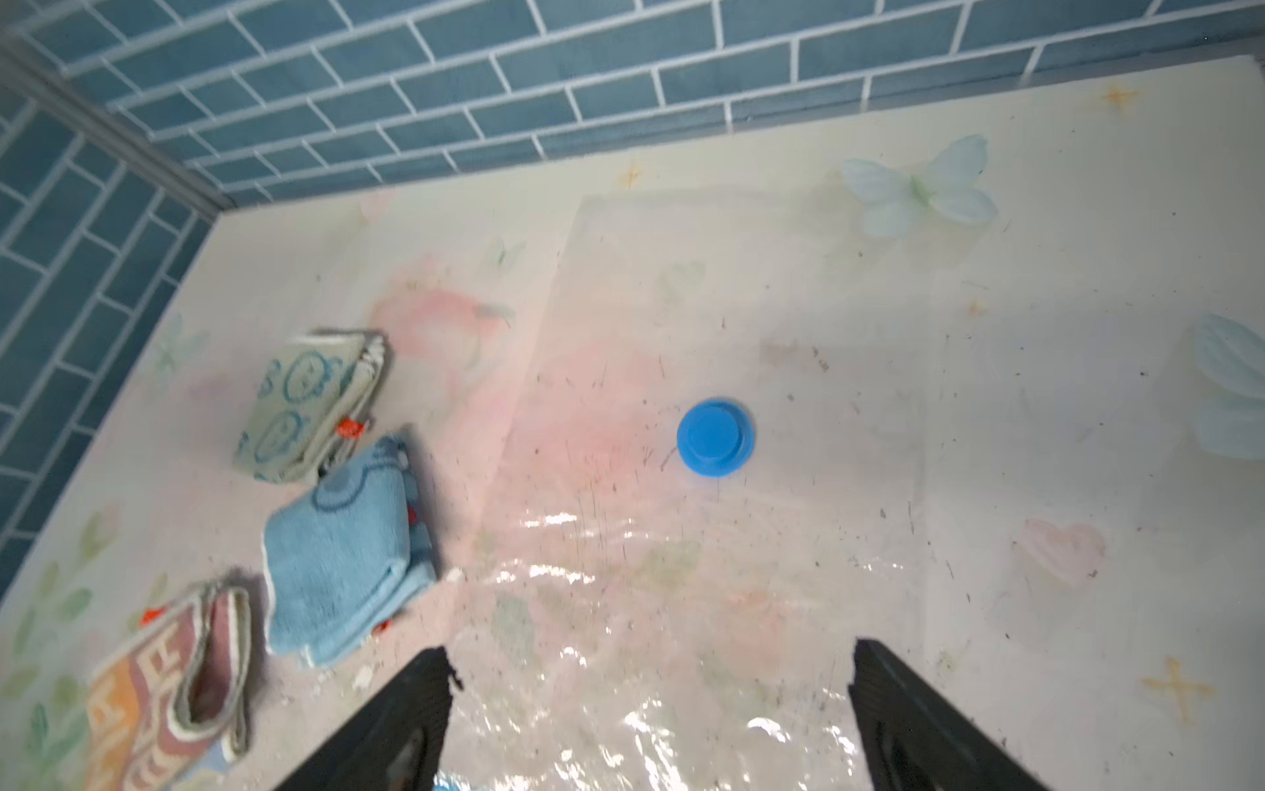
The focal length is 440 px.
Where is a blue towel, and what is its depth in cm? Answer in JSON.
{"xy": [349, 564], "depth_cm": 34.3}
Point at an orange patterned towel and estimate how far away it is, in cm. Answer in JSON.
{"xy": [165, 699], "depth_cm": 34.3}
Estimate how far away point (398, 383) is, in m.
0.439
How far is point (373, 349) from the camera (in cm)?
44.2
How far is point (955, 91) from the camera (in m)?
0.377
